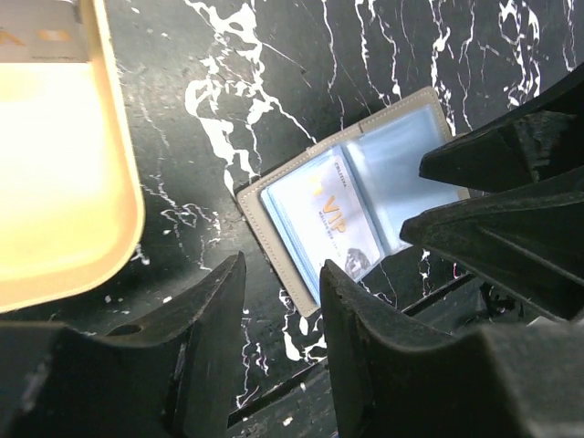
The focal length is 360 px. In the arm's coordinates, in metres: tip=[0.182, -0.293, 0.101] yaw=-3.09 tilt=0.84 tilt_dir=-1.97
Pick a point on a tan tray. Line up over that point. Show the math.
Tan tray: pixel (71, 214)
Where the gripper would land: (223, 235)
Offset right in the picture: about -0.083 m
Offset up in the picture: about 0.016 m
Picture right, in the arm's axes = (cos(yaw), sin(yaw)) = (cos(-3.09), sin(-3.09)) = (-0.999, -0.052)
Picture up, in the arm's axes = (-sin(yaw), cos(yaw)) = (0.052, -0.999)
Move = offset right * picture right + offset up * picture up = -0.083 * (-0.999, -0.052) + 0.016 * (0.052, -0.999) = (0.084, -0.012) m
Goal = tip + move = (0.182, -0.293) + (0.084, -0.012) = (0.266, -0.305) m
Length of the move = sqrt(0.084^2 + (-0.012)^2) = 0.085 m
Lined up to begin with (within 0.02 m)? 0.085 >= 0.02, so no
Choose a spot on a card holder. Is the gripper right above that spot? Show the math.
Card holder: pixel (378, 152)
Where the gripper would land: (223, 235)
Offset right in the picture: about 0.103 m
Offset up in the picture: about 0.053 m
Picture right, in the arm's axes = (cos(yaw), sin(yaw)) = (cos(-3.09), sin(-3.09)) = (-0.999, -0.052)
Picture up, in the arm's axes = (-sin(yaw), cos(yaw)) = (0.052, -0.999)
Move = offset right * picture right + offset up * picture up = 0.103 * (-0.999, -0.052) + 0.053 * (0.052, -0.999) = (-0.100, -0.058) m
Goal = tip + move = (0.182, -0.293) + (-0.100, -0.058) = (0.082, -0.351) m
Length of the move = sqrt((-0.100)^2 + (-0.058)^2) = 0.116 m
Lined up (within 0.02 m)? 0.116 >= 0.02, so no
